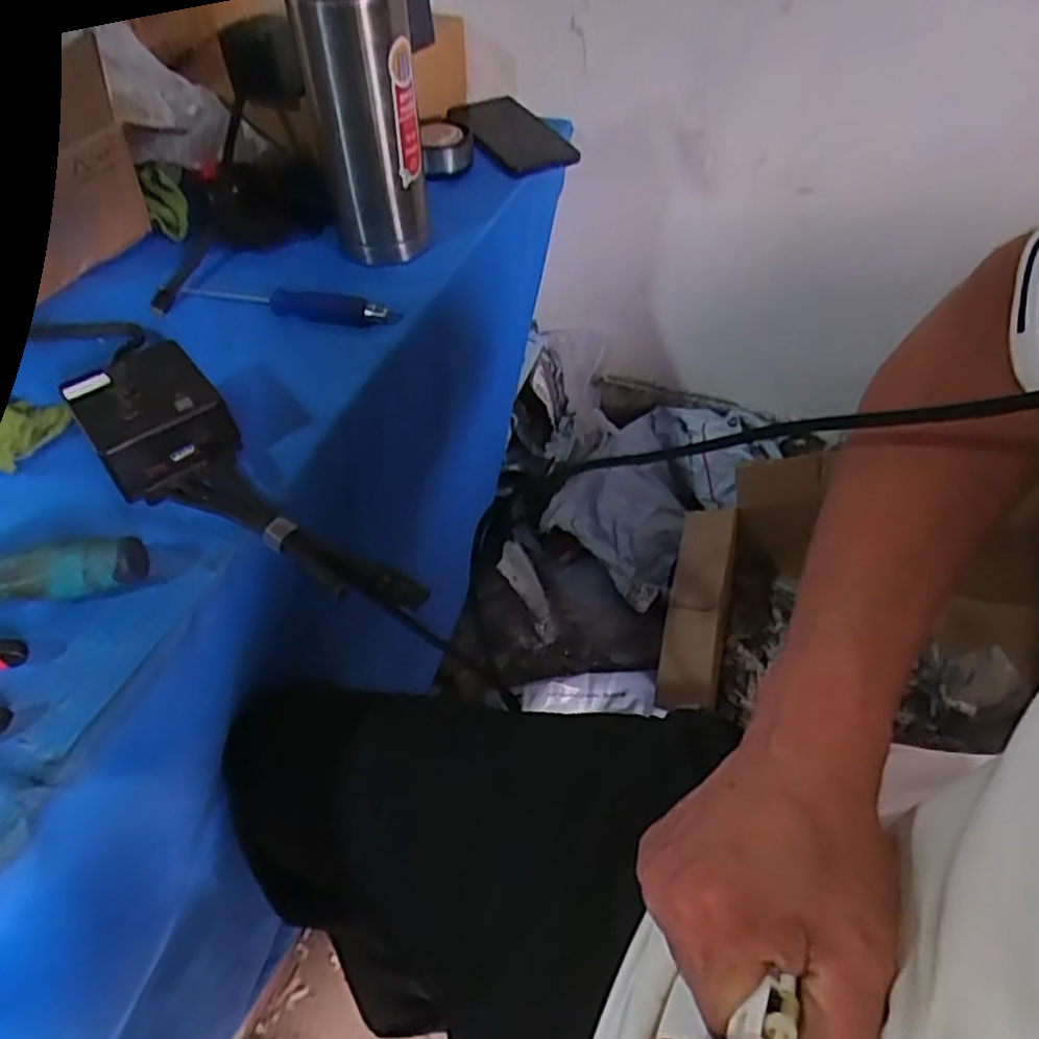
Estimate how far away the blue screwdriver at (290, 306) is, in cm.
55.4
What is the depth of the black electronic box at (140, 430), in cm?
43.7
